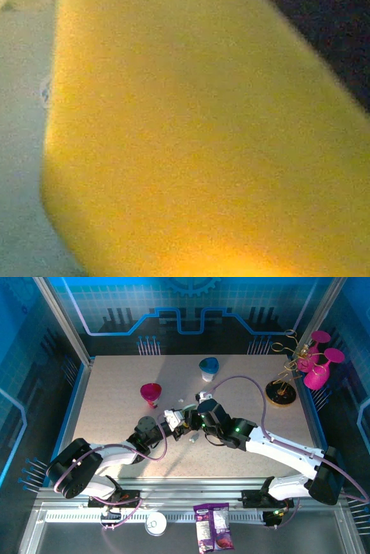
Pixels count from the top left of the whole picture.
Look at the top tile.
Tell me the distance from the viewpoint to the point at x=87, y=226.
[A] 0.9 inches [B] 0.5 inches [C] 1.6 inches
C
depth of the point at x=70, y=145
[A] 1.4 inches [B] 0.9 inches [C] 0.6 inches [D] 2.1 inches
A
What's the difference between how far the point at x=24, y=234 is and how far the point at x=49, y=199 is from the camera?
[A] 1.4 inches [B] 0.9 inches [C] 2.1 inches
B
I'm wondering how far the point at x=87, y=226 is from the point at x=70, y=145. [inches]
0.3 inches.
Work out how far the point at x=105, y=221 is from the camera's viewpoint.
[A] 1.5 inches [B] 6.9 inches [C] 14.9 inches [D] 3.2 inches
A
